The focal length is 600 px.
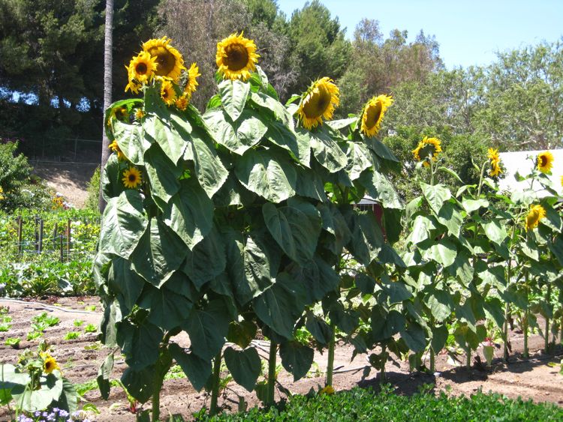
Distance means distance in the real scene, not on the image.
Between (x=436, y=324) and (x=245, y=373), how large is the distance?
2079 millimetres

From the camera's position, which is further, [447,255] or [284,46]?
[284,46]

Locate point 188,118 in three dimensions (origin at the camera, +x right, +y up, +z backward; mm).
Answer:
(-450, 448, -2898)

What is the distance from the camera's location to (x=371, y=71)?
41438 mm

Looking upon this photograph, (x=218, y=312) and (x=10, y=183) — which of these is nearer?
(x=218, y=312)

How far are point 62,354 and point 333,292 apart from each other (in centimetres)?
289

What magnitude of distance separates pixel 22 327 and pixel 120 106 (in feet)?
15.0

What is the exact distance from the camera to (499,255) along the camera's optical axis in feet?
14.7

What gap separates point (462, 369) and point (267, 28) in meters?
27.7

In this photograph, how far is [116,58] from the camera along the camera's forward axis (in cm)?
3189

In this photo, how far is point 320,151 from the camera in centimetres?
317

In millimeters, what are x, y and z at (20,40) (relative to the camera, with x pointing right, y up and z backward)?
(-12000, 7873, -27688)

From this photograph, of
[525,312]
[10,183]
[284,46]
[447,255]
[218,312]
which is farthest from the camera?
[284,46]

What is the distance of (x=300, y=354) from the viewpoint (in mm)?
3129

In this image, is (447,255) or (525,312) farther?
(525,312)

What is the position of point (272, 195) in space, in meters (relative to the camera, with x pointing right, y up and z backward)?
(-0.05, 0.08, -2.89)

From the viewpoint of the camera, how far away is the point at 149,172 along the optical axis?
2.60m

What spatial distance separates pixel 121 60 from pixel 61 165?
6971 millimetres

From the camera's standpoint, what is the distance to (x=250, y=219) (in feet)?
10.3

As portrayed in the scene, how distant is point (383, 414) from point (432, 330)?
1572 mm

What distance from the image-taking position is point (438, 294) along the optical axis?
4105 millimetres

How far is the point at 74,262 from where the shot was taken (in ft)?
31.6

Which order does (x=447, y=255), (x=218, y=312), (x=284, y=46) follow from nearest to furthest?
1. (x=218, y=312)
2. (x=447, y=255)
3. (x=284, y=46)
